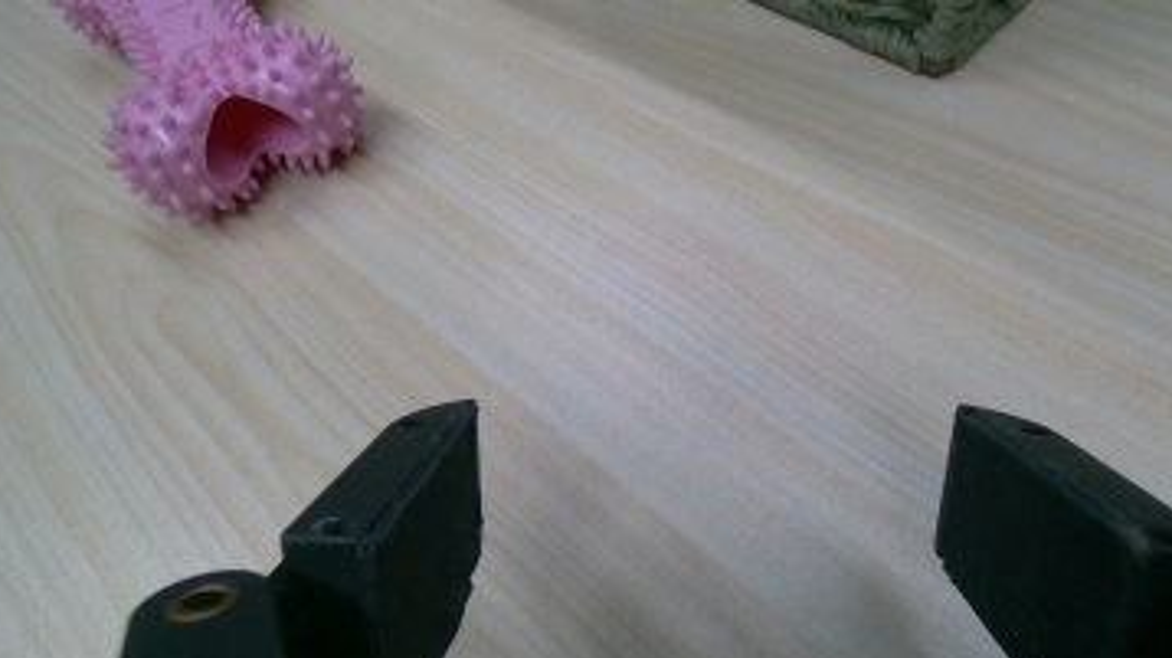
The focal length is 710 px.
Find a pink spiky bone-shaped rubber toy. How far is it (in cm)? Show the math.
Location: (243, 103)
Edges: (112, 116), (325, 39)
Span in the image = √((325 − 112)² + (116 − 39)²) = 226 px
True span ≈ 5.0 cm
Distance from the camera = focal length × true span / span in the image = 710 × 5.0 / 226 = 15.7 cm
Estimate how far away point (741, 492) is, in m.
0.130
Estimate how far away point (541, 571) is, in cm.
12.6
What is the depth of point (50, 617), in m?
0.131
